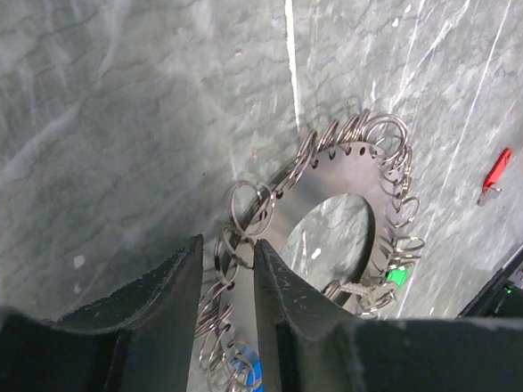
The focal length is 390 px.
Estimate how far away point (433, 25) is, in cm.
20.3
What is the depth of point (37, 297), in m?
0.119
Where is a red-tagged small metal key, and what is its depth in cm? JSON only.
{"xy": [490, 191], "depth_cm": 35.5}
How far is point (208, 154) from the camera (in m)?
0.141
